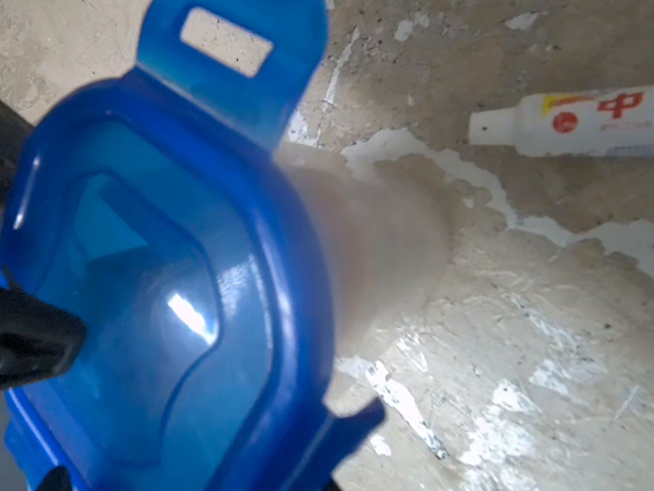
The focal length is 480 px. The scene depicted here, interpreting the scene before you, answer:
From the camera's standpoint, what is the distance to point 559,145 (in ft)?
0.590

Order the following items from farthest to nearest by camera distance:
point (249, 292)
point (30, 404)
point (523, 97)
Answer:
point (523, 97)
point (30, 404)
point (249, 292)

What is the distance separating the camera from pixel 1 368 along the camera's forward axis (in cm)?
7.8

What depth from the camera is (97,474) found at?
9.0 centimetres

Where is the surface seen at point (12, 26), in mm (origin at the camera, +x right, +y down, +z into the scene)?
(-232, -154, 307)

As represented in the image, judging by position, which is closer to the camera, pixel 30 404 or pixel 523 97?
pixel 30 404

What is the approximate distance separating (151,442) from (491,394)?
6.06 inches

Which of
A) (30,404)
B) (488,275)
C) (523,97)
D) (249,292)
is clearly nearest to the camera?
(249,292)

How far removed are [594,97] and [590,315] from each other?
67mm

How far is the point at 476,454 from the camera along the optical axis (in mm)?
213

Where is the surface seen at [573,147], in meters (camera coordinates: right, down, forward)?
(0.072, -0.029, 0.179)

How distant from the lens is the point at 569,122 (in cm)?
17.6

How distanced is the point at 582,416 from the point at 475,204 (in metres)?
0.074

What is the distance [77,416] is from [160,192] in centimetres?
4.9

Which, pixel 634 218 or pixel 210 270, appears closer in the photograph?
pixel 210 270

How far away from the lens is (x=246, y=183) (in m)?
0.073

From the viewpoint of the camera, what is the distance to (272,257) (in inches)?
2.87

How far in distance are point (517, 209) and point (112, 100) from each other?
159 millimetres

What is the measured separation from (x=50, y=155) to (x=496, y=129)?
5.85 inches

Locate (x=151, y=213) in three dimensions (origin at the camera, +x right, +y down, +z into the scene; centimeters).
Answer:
(-3.0, -0.5, 8.0)

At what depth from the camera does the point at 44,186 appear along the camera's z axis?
90mm

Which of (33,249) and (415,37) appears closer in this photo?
(33,249)

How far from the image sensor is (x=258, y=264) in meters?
0.074
